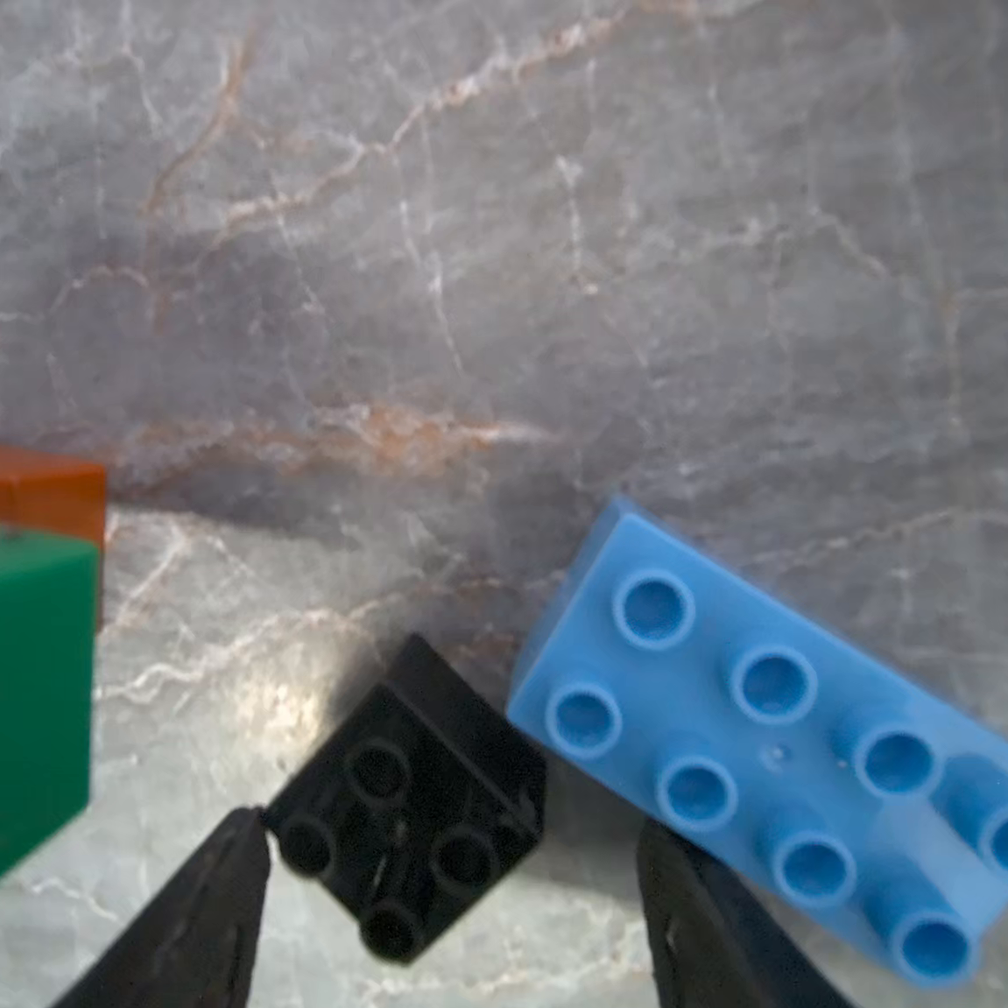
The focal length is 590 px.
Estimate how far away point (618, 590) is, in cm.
7.3
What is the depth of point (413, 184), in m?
0.091
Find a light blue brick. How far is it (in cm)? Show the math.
Position in the image: (715, 706)
Edges: (726, 863), (861, 651)
Apparent size = sqrt((861 - 726)^2 + (863 - 651)^2) = 251 px
Physical size: about 3.1 cm
Depth = focal length * physical size / apparent size = 590 * 3.1 / 251 = 7.3 cm
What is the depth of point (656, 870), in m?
0.088
